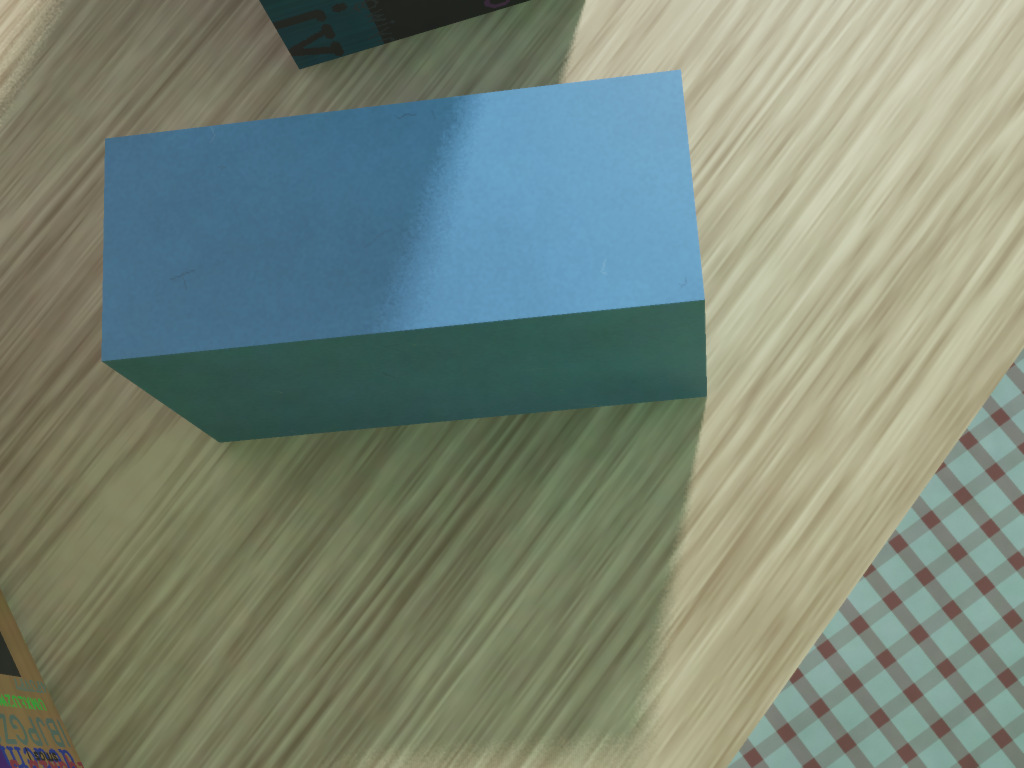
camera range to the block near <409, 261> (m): 0.22
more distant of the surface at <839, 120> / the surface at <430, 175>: surface at <839, 120>
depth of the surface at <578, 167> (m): 0.22
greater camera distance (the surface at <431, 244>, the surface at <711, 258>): surface at <711, 258>
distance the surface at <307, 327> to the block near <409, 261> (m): 0.02
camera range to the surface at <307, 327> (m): 0.22
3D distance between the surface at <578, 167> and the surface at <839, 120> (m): 0.08
